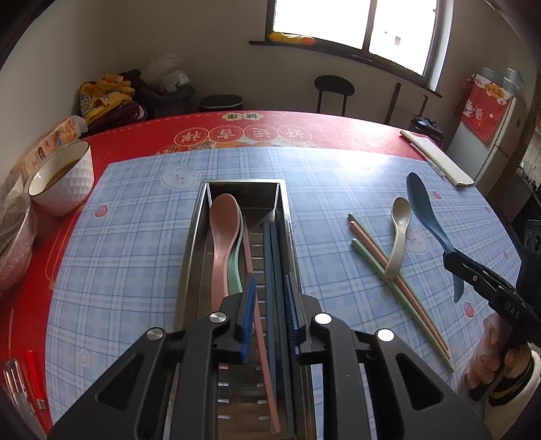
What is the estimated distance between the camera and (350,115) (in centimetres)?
120.7

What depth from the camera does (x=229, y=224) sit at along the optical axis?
8.40 inches

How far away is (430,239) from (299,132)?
0.336 m

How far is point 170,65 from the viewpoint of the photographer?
0.668 m

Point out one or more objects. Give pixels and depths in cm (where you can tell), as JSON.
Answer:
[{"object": "beige spoon", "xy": [399, 234], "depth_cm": 22.5}, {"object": "pink spoon", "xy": [221, 230], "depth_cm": 21.3}, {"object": "white bowl", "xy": [64, 179]}, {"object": "flat beige case", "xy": [436, 159], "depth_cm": 42.3}, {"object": "pink chopstick", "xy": [247, 250], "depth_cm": 21.4}, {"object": "long steel utensil tray", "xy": [193, 244], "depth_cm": 17.4}]

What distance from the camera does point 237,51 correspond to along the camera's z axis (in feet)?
2.697

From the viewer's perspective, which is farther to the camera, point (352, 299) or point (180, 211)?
point (180, 211)

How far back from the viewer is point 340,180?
12.44 inches

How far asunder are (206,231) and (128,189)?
168 mm

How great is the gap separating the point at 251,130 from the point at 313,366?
0.420 meters

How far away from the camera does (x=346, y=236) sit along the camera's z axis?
0.797 ft

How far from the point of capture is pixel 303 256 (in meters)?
0.221

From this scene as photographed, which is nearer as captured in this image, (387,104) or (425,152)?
(425,152)

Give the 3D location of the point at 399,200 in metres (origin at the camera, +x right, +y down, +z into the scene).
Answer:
(0.201, -0.038, 0.273)

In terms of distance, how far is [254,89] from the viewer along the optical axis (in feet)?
3.310

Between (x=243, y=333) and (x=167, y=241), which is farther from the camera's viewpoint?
(x=167, y=241)

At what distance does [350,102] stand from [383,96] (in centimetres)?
28.4

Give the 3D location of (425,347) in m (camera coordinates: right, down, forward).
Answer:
(0.172, 0.135, 0.150)
